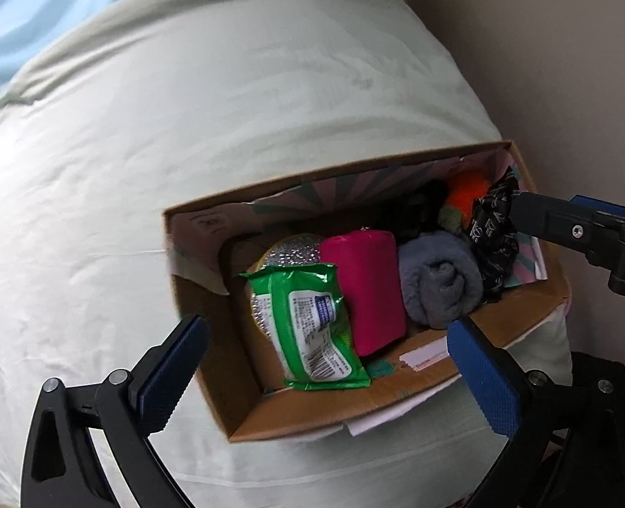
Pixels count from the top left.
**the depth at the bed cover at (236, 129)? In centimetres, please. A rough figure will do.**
28 cm

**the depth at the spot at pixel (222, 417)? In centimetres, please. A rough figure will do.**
16 cm

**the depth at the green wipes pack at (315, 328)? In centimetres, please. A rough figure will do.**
19 cm

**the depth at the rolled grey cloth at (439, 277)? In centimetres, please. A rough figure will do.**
19 cm

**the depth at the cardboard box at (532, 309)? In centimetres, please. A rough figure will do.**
18 cm

